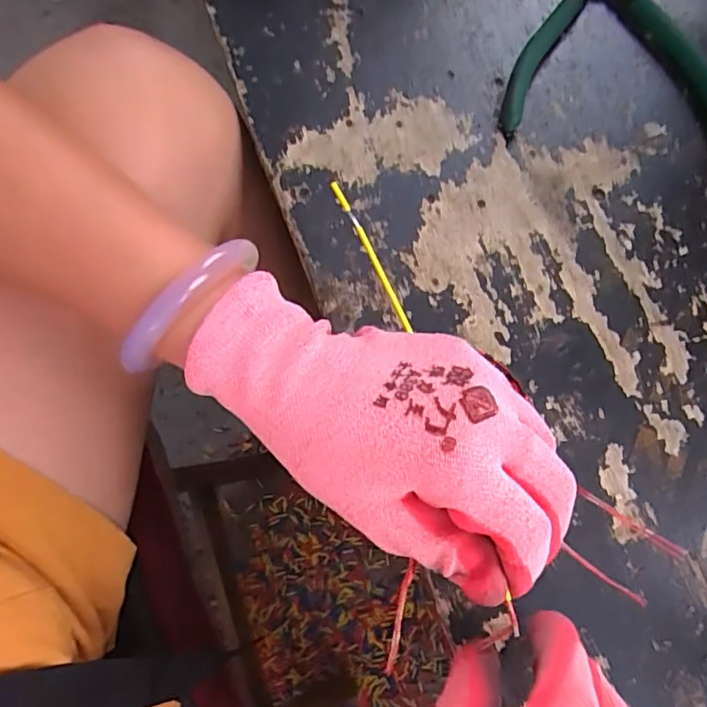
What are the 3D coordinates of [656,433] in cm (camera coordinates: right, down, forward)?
(15.3, 4.1, 27.5)

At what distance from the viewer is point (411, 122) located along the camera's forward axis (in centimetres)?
34.0

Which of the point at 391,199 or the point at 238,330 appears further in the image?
the point at 391,199

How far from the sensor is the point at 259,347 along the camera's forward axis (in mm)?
213

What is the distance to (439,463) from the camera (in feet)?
0.603

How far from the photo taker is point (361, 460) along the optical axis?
7.60 inches

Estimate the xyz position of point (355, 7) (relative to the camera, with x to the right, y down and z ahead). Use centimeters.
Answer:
(0.3, -20.4, 35.9)

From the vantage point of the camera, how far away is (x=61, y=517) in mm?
363

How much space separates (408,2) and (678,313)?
9.57 inches

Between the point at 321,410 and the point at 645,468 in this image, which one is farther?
the point at 645,468

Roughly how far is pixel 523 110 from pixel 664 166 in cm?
8.6

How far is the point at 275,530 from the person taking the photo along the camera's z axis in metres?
0.824

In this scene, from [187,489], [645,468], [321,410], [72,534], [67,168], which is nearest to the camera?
[321,410]

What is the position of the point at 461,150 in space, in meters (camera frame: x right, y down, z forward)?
(0.063, -0.114, 0.332)

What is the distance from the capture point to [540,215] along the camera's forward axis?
317 millimetres

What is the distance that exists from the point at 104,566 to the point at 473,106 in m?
0.373

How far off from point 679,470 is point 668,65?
245 mm

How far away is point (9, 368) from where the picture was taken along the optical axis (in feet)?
1.070

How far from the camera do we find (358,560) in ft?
2.605

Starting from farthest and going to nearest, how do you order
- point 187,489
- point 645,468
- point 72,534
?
point 187,489 > point 72,534 > point 645,468

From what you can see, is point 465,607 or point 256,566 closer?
point 465,607

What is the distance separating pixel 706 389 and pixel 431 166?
18.9 cm
